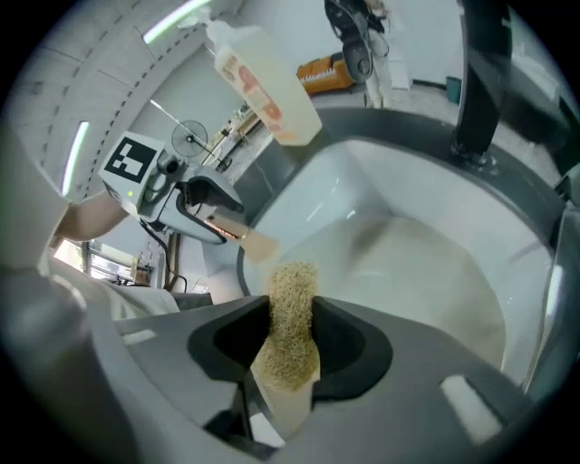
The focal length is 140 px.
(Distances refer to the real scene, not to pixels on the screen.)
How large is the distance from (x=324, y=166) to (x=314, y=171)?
0.93 inches

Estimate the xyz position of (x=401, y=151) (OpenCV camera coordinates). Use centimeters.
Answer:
(16.4, -11.8, 15.8)

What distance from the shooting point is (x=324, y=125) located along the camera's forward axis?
25.1 cm

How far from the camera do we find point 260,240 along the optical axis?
0.21 m

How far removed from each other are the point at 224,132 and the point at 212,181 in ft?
13.46

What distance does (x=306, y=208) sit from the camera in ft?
0.83

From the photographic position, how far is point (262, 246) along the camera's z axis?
0.20 meters

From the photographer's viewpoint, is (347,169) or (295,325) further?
(347,169)

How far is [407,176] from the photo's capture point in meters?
0.17

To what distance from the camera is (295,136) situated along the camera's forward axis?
0.24m

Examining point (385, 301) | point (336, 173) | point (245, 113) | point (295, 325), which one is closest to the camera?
point (295, 325)

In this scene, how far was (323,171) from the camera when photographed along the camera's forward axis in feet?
0.81

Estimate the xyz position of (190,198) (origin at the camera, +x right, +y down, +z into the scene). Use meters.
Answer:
(-0.168, -0.050, 0.191)

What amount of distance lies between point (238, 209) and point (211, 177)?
0.07m

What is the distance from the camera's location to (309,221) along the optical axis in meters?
0.25

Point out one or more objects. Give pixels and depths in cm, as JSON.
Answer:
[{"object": "tan scrub sponge", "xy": [292, 335], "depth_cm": 8.6}]

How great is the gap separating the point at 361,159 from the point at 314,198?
11.3cm

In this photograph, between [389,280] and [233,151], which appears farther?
[233,151]
